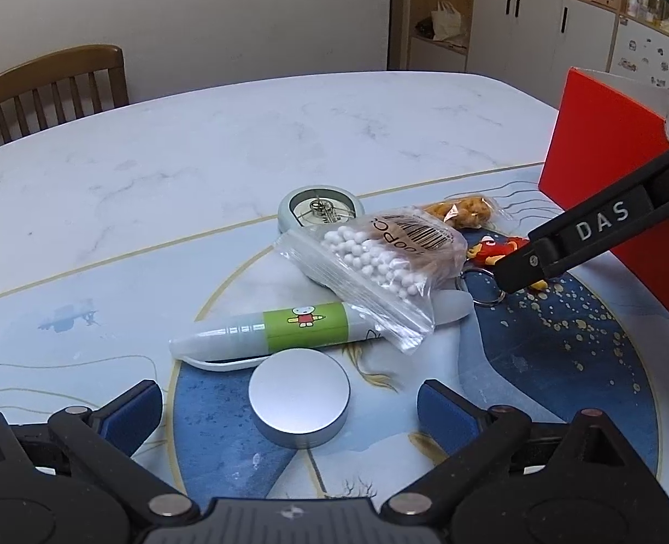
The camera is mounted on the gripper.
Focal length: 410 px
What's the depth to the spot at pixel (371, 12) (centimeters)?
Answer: 113.3 cm
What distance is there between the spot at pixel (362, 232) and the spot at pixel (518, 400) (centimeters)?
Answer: 10.6 cm
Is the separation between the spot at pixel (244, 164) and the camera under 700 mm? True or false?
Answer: True
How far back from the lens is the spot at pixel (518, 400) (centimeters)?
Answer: 16.8 cm
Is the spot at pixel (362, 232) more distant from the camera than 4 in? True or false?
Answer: True
